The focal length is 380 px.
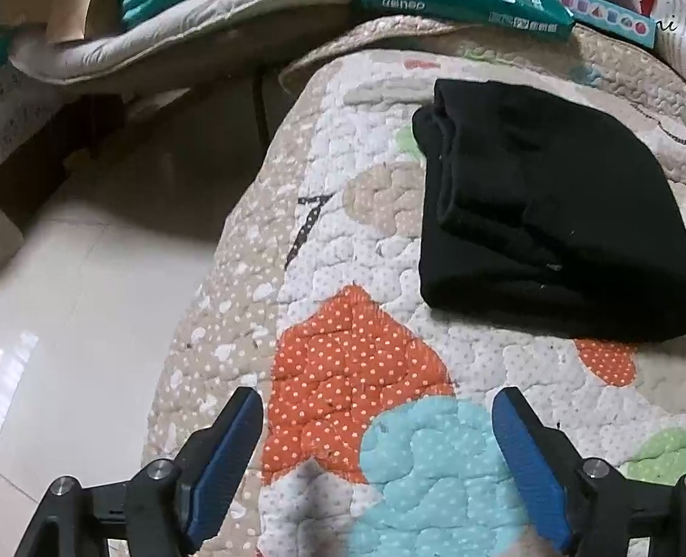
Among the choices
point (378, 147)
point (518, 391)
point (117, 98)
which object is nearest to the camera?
point (518, 391)

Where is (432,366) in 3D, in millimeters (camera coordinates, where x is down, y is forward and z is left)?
(40, 164, -40)

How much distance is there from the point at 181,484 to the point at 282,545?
7.8cm

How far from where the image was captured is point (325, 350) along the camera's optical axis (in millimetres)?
174

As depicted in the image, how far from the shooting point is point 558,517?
57 mm

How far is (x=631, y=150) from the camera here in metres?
0.189

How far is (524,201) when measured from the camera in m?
0.159

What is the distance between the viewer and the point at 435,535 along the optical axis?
11.6 centimetres

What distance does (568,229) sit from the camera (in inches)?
5.99

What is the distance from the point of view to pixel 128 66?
0.437 metres

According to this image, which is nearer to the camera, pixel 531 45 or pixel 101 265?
pixel 531 45

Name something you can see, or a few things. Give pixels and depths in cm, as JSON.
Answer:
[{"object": "folded black pants", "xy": [553, 216], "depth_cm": 15.6}, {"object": "quilted bed", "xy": [318, 259], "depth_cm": 21.2}]

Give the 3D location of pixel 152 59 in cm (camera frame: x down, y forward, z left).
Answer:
(-32.2, 43.3, 29.0)

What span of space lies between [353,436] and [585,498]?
0.102 m

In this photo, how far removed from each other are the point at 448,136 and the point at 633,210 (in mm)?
116

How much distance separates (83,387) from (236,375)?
536mm

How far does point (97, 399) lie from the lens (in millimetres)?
503

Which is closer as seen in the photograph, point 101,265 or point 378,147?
point 378,147
